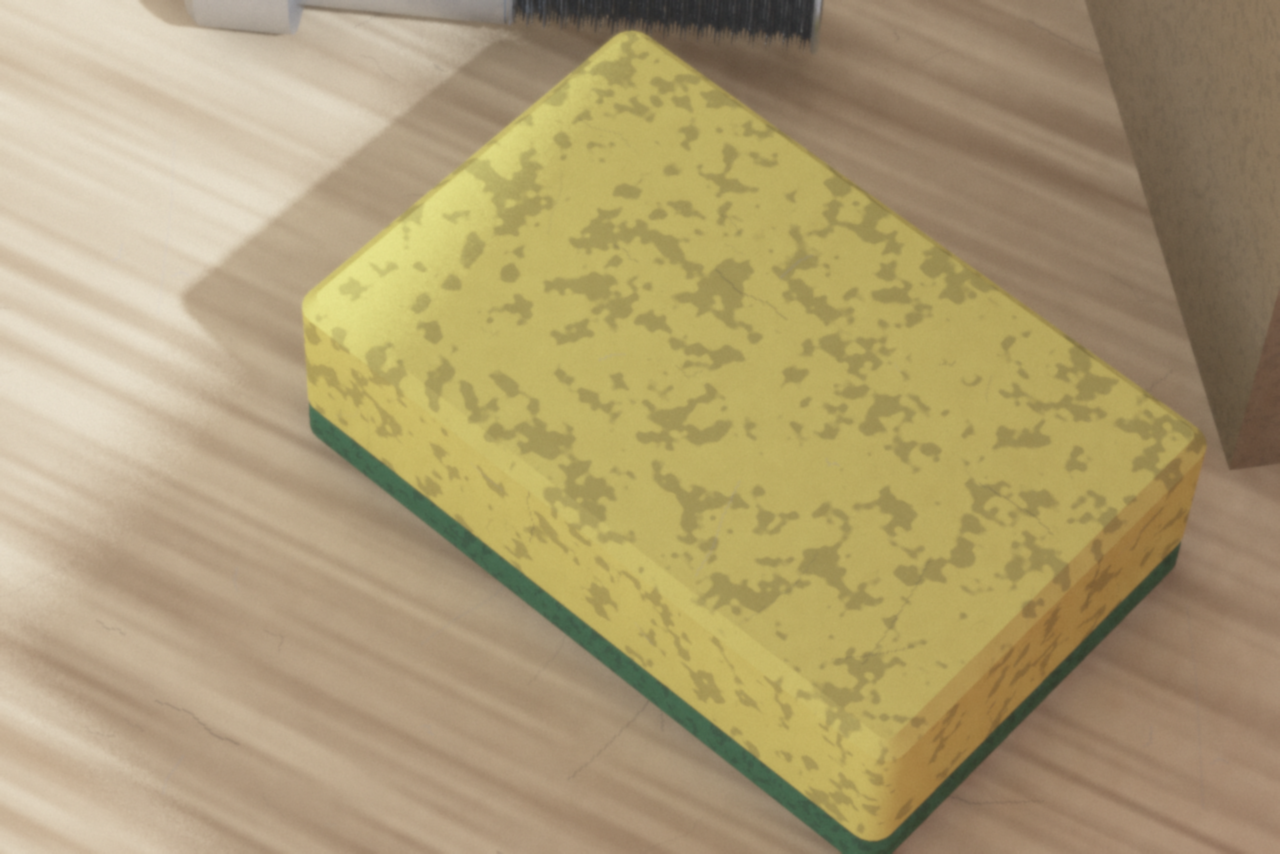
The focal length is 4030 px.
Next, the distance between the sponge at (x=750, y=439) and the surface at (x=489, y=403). 3.5 cm
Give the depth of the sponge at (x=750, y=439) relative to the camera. 53.0 cm
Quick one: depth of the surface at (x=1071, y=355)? 53.9 cm
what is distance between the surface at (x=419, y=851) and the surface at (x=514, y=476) 5.1 cm
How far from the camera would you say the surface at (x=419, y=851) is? 52.9 cm
